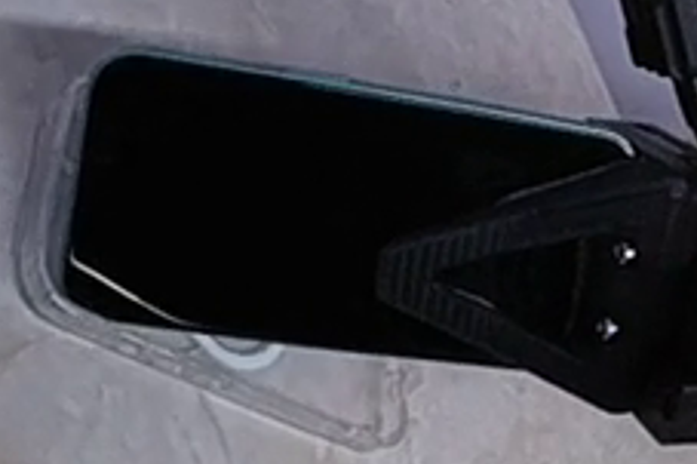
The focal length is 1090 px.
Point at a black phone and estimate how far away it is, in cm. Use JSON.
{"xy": [247, 192], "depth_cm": 27.0}
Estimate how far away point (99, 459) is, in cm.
26.5
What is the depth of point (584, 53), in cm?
70.5
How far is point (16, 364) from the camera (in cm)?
26.0
